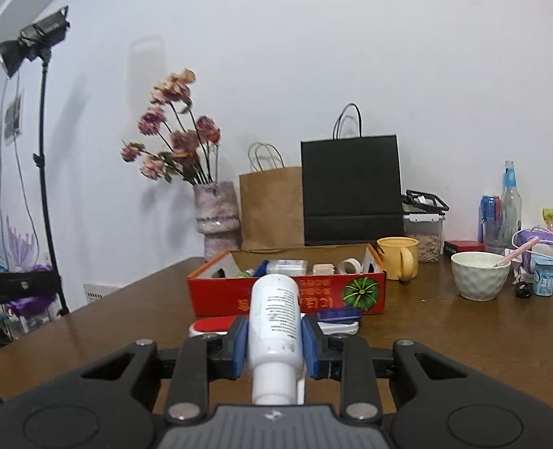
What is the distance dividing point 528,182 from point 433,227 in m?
0.375

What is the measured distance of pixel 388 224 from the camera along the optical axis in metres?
0.716

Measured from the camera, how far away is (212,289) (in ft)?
1.628

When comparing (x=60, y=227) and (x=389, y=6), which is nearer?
(x=389, y=6)

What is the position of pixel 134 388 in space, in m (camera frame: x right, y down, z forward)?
(-0.035, 0.040, 0.061)

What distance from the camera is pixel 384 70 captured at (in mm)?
762

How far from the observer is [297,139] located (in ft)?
2.887

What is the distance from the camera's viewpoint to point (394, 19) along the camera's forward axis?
0.720 meters

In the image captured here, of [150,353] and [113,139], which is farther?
[113,139]

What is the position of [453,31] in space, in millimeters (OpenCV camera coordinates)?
(531, -604, 662)

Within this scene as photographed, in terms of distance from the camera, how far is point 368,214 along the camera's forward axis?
2.400 ft

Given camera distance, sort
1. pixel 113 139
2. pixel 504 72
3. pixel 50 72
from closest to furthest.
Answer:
pixel 504 72 → pixel 113 139 → pixel 50 72

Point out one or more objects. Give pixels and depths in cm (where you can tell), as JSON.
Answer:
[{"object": "white bottle", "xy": [275, 321], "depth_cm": 12.4}, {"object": "red cardboard box", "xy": [315, 301], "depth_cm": 46.9}, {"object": "blue ring lid", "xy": [338, 314]}, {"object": "yellow mug", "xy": [397, 257], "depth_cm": 59.3}, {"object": "light stand", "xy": [41, 158], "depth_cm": 82.1}, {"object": "red lint brush", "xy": [215, 326]}]

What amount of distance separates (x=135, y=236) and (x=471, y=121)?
1.268 m

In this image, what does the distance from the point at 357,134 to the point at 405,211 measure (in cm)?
26.4

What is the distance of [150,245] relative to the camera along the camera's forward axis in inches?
44.47

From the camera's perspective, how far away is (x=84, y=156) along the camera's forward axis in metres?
1.206

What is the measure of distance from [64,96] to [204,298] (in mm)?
1499
